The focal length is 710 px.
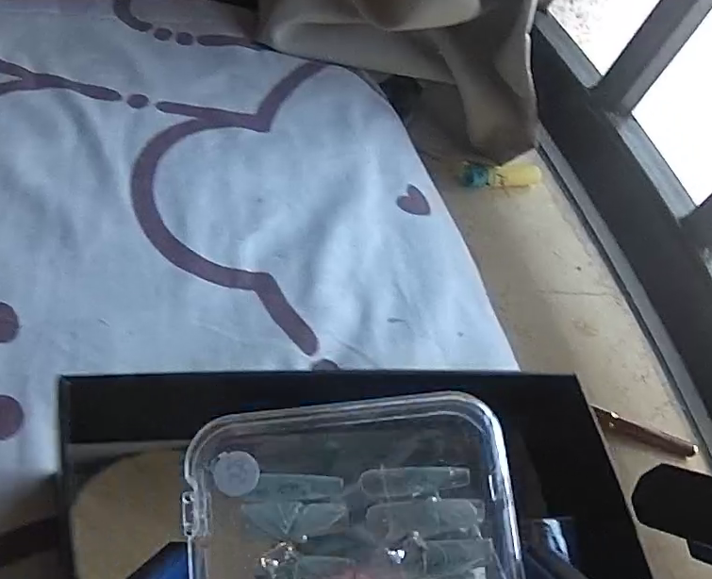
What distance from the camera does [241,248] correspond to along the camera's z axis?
1.086ft

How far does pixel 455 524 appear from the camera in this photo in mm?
133

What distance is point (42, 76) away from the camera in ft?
1.171

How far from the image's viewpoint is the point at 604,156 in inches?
18.07

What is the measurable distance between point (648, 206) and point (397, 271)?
0.184 meters

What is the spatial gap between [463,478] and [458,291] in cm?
24.6

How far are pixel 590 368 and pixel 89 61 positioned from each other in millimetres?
378

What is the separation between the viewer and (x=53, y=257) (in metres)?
0.286

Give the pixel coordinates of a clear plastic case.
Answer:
(355,565)

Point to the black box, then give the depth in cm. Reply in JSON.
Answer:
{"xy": [587, 460], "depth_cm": 26.0}

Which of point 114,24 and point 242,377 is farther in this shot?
point 114,24

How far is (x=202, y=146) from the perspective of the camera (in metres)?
0.367

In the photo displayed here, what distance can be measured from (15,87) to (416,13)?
249 millimetres

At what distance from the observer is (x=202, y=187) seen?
1.138ft

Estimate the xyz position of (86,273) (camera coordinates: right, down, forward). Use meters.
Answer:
(-0.116, -0.009, 0.289)

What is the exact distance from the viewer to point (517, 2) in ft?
1.412

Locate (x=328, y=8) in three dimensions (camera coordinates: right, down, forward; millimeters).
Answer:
(-18, -189, 445)

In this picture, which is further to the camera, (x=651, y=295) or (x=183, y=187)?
(x=651, y=295)

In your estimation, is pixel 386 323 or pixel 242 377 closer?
pixel 242 377
